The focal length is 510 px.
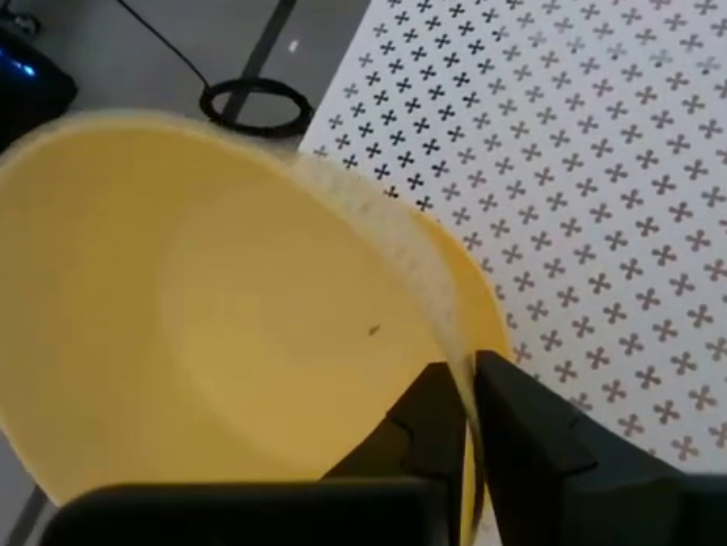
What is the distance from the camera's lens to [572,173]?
0.580 ft

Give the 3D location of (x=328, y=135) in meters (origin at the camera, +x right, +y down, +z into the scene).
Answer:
(-0.015, -0.060, 0.224)

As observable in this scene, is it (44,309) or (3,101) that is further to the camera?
(3,101)

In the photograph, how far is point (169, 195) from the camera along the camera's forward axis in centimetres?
13.2

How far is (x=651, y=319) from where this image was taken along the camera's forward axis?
15.3cm

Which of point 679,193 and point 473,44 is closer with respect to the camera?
point 679,193

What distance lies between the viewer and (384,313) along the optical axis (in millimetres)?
136

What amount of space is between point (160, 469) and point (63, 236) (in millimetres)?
69

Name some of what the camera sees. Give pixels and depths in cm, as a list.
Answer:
- yellow bowl [223, 306]: 15.0 cm

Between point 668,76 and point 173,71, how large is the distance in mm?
1914

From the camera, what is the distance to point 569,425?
0.07 m

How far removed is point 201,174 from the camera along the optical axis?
0.421 ft

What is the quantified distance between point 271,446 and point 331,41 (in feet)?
5.21

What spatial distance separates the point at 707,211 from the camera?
0.15 m

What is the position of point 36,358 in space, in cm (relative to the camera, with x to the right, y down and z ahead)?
(-8.2, 2.2, 13.7)

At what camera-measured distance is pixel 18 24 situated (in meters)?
2.15

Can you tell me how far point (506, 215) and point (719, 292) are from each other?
0.07 metres
